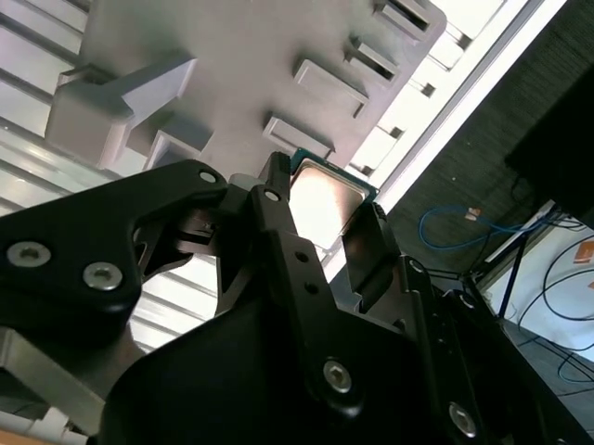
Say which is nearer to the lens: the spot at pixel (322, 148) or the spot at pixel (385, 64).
The spot at pixel (385, 64).

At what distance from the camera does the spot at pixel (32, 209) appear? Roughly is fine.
Approximately 7 cm.

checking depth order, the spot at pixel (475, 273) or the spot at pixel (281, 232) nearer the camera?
The spot at pixel (281, 232).

